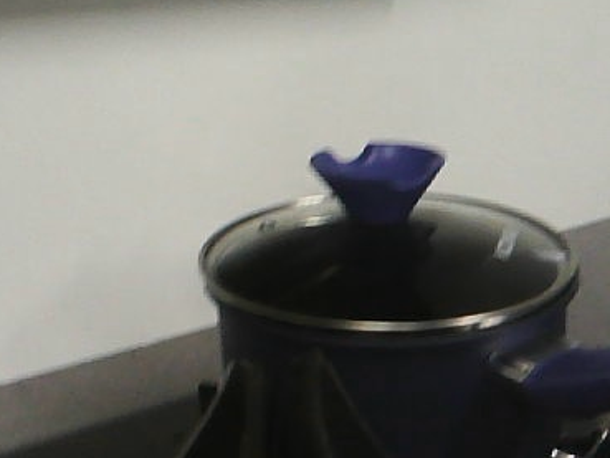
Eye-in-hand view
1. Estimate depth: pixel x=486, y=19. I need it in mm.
It's 707 mm away.
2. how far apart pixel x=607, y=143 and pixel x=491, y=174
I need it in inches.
~5.8 in
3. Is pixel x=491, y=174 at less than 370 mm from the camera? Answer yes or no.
No
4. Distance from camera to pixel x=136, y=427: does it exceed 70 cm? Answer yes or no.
No
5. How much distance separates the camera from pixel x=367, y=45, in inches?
25.9 in, roughly.
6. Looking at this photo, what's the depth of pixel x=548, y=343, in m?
It's about 0.324 m away.
